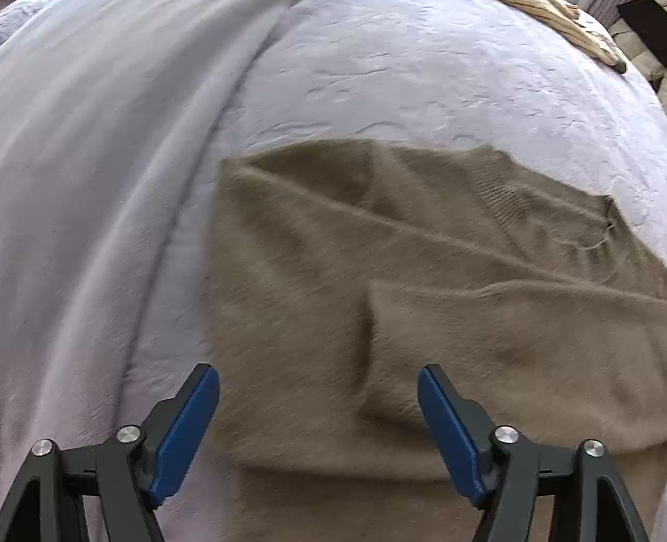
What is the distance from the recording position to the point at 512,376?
0.16 m

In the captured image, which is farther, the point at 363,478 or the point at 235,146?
the point at 235,146

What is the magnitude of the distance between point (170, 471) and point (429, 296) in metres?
0.15

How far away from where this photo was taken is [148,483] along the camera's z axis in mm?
57

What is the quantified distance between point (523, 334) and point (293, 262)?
147 mm

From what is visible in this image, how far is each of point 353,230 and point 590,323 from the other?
19.1 cm

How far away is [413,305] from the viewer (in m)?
0.17

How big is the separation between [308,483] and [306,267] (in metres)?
0.12

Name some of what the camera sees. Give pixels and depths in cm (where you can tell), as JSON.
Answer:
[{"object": "lilac bed cover", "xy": [102, 143]}, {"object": "brown knit sweater", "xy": [421, 259], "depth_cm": 18.5}]

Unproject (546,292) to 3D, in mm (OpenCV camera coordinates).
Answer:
(145, 13, 188)

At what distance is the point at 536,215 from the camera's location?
219mm

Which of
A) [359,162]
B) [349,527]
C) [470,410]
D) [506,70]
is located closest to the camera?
[470,410]

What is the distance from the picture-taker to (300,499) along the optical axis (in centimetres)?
13.5

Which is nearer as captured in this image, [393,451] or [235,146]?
[393,451]

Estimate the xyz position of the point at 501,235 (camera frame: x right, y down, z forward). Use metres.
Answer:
(0.117, -0.026, 0.207)

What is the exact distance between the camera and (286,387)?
0.15 metres

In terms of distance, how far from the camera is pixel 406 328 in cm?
16.4

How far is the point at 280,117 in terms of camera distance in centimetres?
23.3
